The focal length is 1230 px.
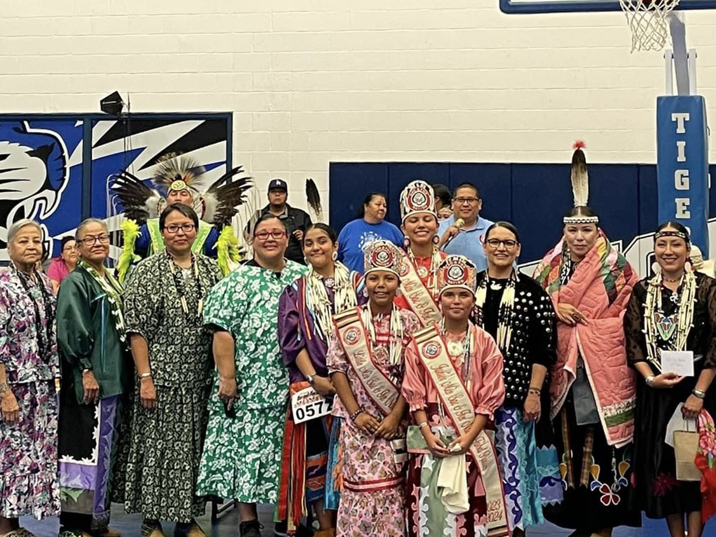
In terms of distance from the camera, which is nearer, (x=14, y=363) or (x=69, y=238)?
(x=14, y=363)

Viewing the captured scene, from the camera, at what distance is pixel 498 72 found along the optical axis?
9.00 meters

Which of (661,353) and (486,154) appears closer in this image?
(661,353)

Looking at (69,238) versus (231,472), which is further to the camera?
(69,238)

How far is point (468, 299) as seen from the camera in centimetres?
408

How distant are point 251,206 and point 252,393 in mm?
4789

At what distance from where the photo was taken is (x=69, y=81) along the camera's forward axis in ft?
30.3

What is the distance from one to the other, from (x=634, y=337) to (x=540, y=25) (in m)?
5.03

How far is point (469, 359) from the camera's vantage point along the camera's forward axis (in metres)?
4.07

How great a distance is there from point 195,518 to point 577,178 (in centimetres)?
226

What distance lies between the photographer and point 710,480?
429 centimetres

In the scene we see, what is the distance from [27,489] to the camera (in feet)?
14.4

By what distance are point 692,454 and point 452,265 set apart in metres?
1.08

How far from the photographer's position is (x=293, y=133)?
9.18m

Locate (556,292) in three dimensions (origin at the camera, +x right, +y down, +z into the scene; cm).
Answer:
(73, 9, 458)

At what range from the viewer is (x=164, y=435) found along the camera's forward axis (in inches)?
178

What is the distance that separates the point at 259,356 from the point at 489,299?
868 millimetres

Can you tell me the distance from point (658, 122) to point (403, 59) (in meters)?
3.93

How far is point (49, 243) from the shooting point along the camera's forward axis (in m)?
9.38

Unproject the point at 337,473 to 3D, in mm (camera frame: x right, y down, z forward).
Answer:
(-74, 720, 4310)

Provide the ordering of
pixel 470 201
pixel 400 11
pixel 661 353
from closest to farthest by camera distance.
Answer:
pixel 661 353 < pixel 470 201 < pixel 400 11

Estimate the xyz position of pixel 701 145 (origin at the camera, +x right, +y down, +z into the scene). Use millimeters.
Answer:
(1471, -529, 5344)

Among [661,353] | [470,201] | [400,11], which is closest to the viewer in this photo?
[661,353]
